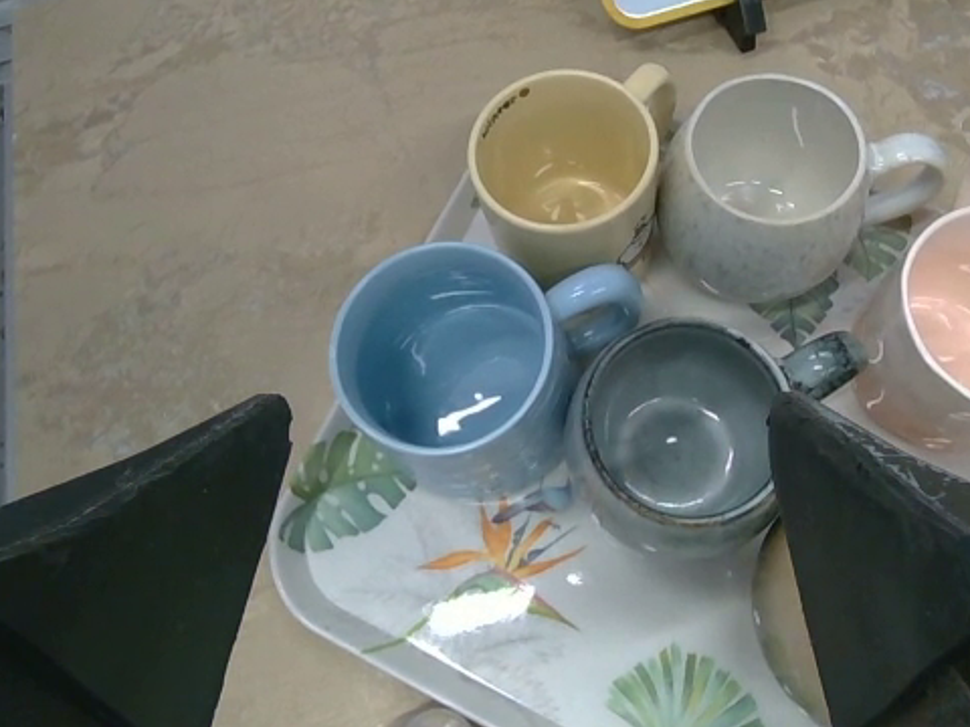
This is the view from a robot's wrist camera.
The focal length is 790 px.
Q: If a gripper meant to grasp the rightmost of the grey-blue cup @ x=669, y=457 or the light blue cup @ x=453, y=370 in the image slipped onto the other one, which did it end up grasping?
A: The light blue cup.
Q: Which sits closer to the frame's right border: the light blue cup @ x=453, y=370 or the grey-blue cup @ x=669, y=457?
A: The grey-blue cup.
